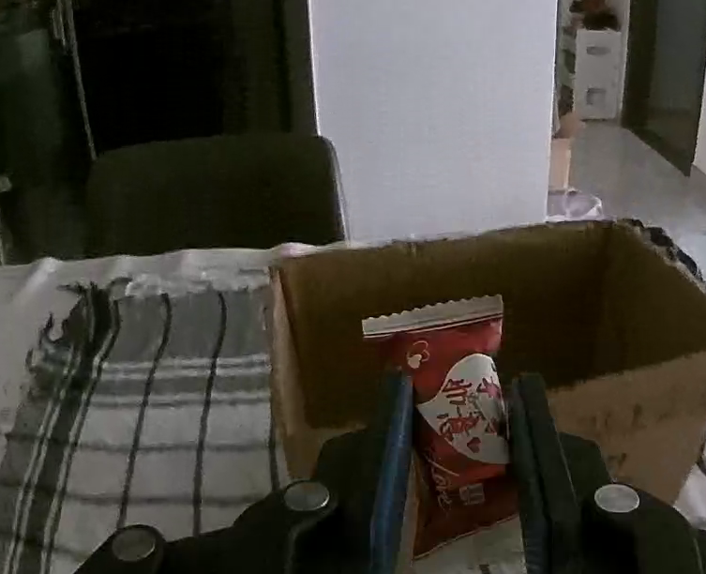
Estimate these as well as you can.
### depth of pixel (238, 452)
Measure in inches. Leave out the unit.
16.8

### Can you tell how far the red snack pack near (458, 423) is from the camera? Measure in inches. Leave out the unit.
4.6

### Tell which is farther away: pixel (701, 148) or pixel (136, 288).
pixel (701, 148)

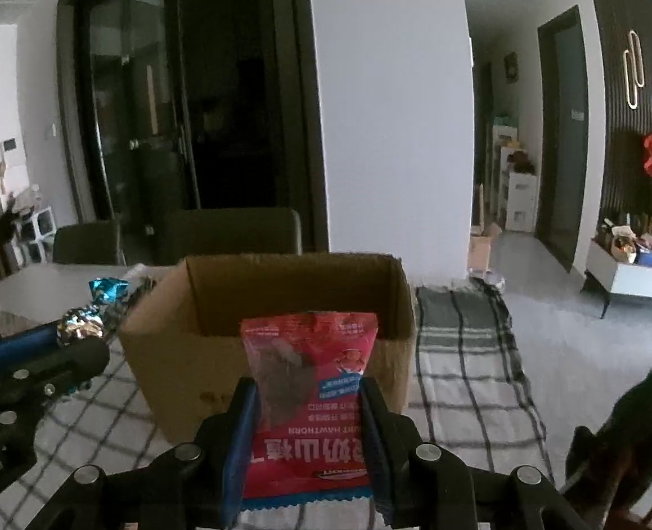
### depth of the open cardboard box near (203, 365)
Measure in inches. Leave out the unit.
9.4

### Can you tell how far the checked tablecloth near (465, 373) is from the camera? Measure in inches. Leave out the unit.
15.3

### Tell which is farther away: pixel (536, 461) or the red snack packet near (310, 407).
pixel (536, 461)

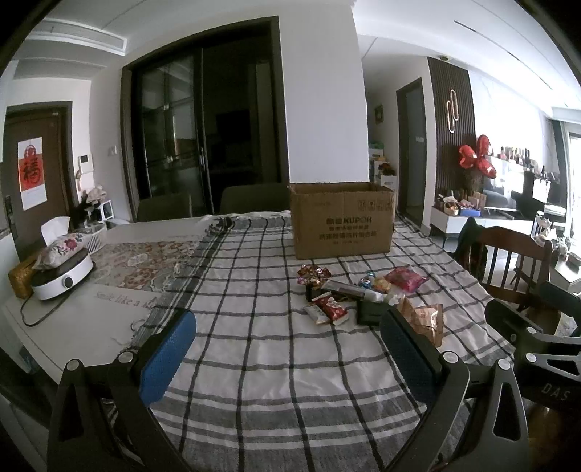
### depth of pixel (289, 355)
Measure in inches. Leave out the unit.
10.3

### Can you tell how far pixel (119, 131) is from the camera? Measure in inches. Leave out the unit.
57.8

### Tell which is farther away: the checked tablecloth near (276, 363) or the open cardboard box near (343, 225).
open cardboard box

